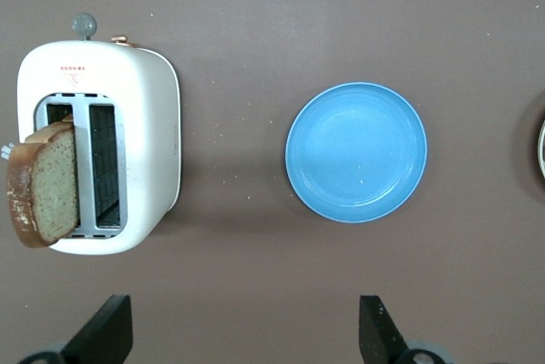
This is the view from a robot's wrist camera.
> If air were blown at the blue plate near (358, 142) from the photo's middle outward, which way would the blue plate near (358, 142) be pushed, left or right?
right
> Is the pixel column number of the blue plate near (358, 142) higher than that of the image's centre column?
yes
